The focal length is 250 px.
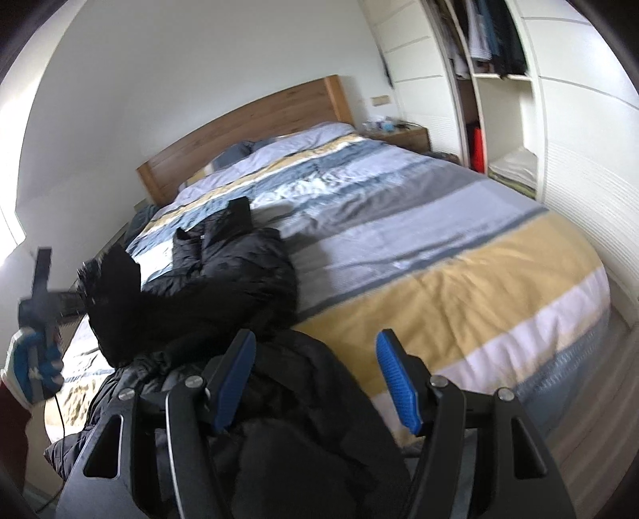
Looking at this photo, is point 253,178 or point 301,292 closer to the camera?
point 301,292

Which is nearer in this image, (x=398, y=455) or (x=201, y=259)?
(x=398, y=455)

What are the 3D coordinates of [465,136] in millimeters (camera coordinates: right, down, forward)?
(999, -889, 1244)

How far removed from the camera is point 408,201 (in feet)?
1.82

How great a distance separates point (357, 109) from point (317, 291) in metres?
1.96

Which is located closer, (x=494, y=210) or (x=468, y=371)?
(x=468, y=371)

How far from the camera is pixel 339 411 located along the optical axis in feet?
0.67

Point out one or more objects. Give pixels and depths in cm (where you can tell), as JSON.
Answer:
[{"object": "plain white wall", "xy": [179, 80], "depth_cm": 132.0}, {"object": "wooden headboard", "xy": [248, 127], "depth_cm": 166.0}, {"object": "wide bed", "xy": [459, 248], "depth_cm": 39.2}, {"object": "low wooden nightstand", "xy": [403, 137], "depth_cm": 159.2}, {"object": "white wardrobe", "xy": [499, 100]}]

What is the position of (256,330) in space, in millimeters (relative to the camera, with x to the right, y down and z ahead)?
(-85, 89, 340)

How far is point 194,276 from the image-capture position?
559mm

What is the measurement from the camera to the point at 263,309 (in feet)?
1.19

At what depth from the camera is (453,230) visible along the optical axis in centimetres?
42.9

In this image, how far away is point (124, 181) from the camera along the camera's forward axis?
1.66 metres

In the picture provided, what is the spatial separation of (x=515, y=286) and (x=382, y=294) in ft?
0.73

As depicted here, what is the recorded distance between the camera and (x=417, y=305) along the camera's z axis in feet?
1.12

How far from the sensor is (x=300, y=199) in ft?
2.58

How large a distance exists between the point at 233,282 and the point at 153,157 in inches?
78.87

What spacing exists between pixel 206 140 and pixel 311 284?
182.5 cm
